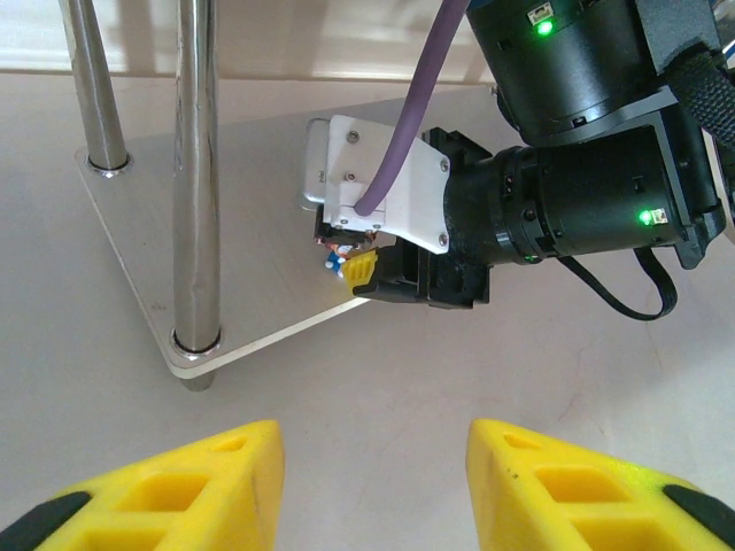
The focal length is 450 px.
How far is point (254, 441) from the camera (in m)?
0.080
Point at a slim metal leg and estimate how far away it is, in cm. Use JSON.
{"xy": [195, 180], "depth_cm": 16.5}
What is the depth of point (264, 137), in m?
0.395
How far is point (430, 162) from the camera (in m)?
0.229
